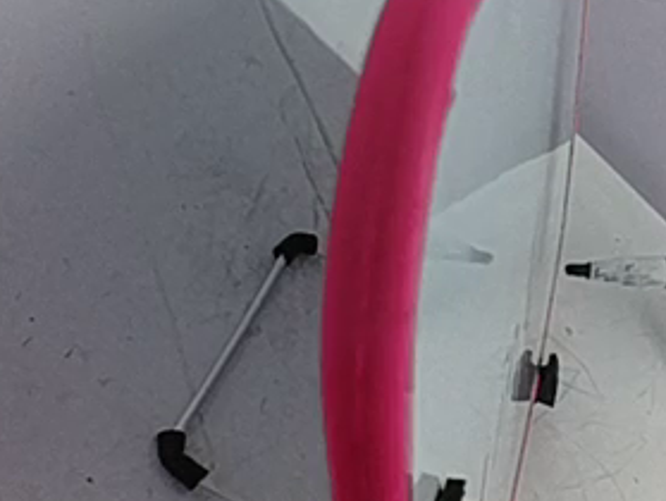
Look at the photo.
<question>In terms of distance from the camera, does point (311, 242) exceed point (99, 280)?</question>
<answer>Yep.</answer>
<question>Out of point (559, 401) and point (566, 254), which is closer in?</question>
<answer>Between point (566, 254) and point (559, 401), the nearer to the camera turns out to be point (559, 401).</answer>
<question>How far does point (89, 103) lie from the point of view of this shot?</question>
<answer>Point (89, 103) is at a depth of 40.0 centimeters.</answer>
